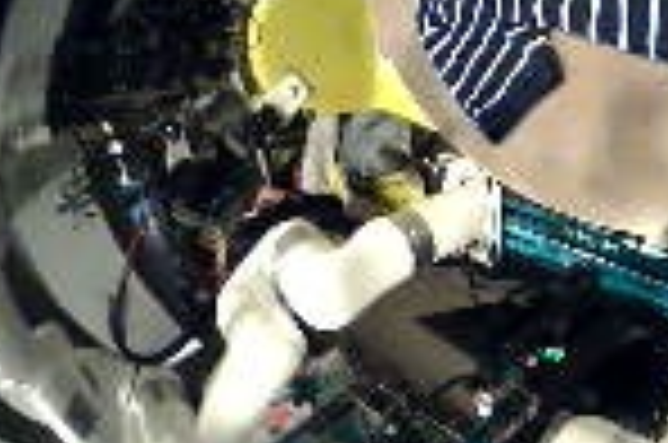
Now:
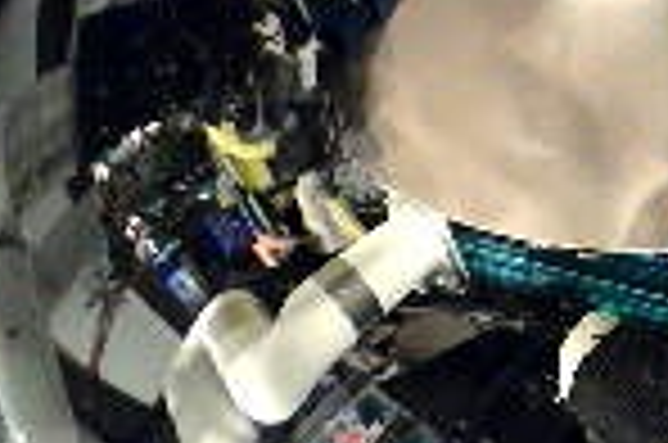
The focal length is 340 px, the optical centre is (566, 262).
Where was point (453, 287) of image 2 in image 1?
[483, 254]
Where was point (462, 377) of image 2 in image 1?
[482, 326]
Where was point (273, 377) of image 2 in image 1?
[343, 288]
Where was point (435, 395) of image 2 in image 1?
[463, 334]
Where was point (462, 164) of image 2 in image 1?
[551, 160]
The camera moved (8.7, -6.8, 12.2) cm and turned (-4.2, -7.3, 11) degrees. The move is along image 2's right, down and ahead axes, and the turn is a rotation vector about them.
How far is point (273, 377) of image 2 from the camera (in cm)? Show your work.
Match in image 1: (343, 288)
Lens distortion: too large to triangulate
Depth by eye ~ 26.6 cm
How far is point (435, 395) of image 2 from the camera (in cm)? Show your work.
Match in image 1: (463, 334)
Lens distortion: too large to triangulate
Depth by eye ~ 37.1 cm
